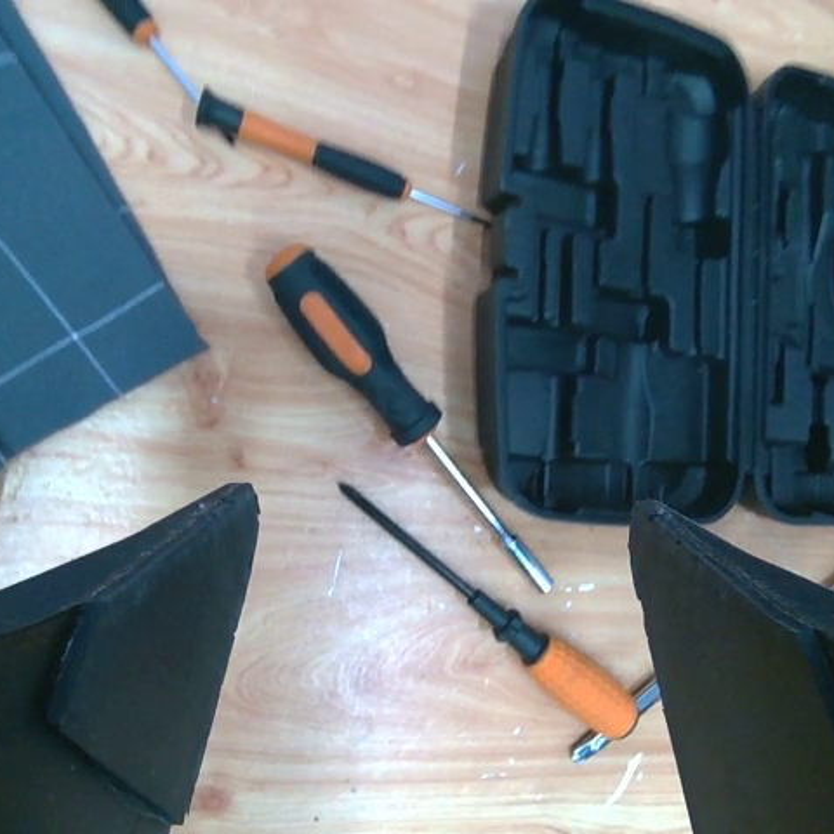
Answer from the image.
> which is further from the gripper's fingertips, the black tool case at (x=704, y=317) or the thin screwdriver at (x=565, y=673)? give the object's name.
The black tool case
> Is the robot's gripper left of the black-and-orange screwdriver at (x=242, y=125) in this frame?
No
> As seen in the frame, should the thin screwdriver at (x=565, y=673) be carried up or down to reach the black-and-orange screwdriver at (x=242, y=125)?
Up
